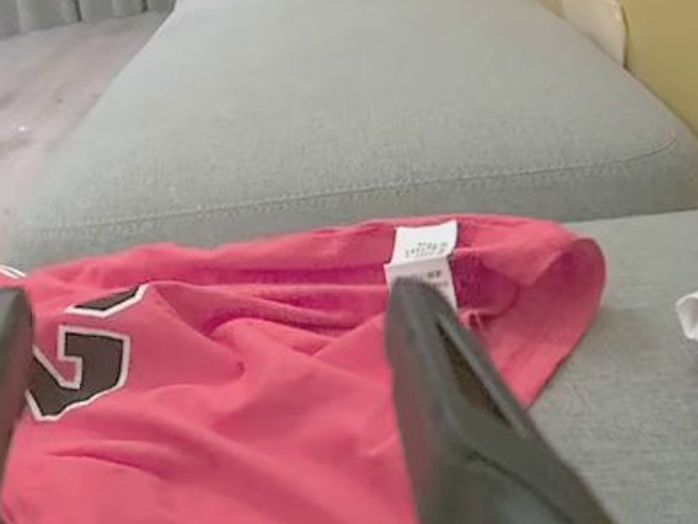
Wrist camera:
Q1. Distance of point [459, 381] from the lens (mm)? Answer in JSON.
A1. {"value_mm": 97}

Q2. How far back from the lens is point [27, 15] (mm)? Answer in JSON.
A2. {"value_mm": 3698}

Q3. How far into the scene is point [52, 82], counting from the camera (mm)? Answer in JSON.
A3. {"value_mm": 2671}

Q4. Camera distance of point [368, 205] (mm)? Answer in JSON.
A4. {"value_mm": 645}

